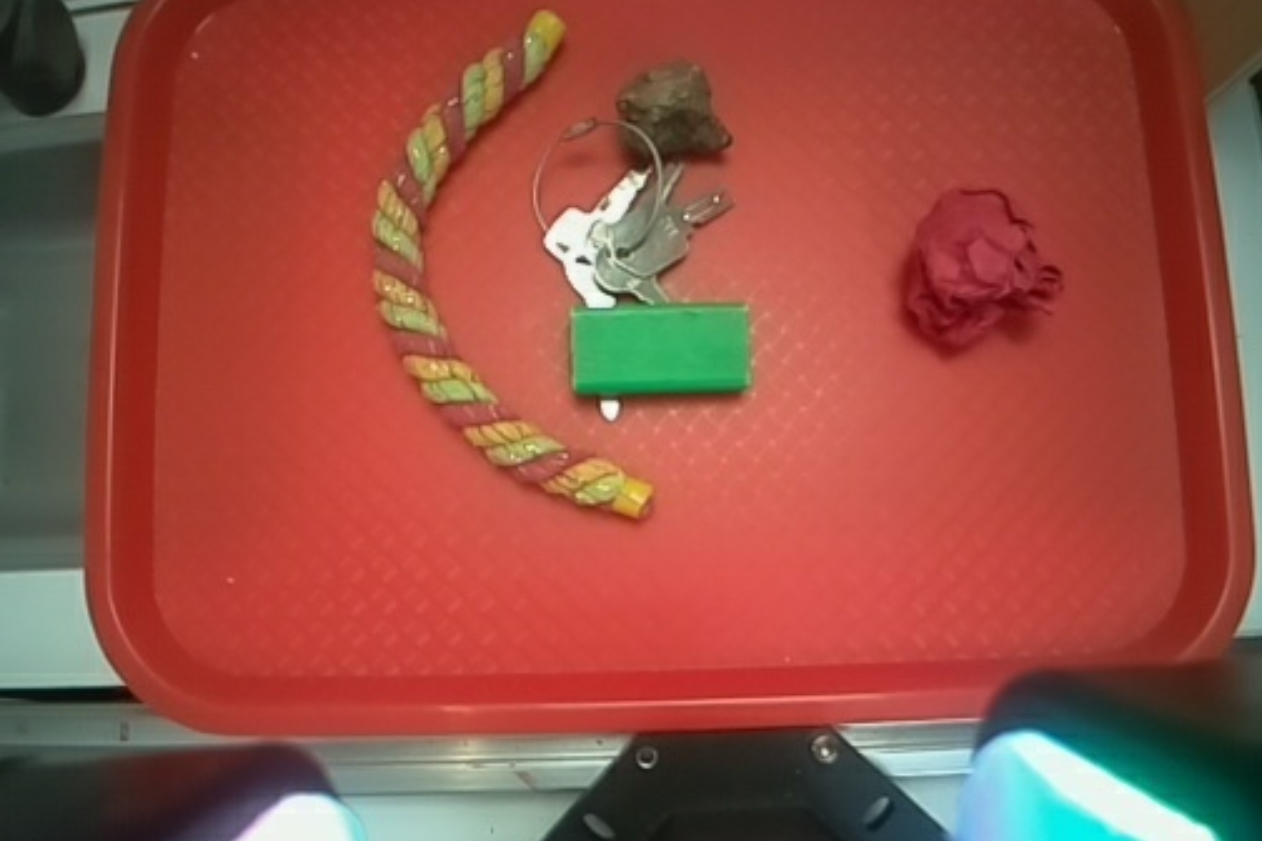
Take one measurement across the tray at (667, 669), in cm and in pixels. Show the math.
Real size: about 41.4 cm
Edges: (97, 331), (1226, 303)
Apparent size = sqrt((1226 - 97)^2 + (331 - 303)^2) = 1129 px
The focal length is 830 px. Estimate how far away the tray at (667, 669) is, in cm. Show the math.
Distance from the camera = focal length * real size / apparent size = 830 * 41.4 / 1129 = 30.4 cm
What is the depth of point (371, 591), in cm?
29.6
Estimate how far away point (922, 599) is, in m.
0.298
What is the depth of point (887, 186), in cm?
30.9
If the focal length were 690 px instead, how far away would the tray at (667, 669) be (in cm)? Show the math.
Distance from the camera = focal length * real size / apparent size = 690 * 41.4 / 1129 = 25.3 cm
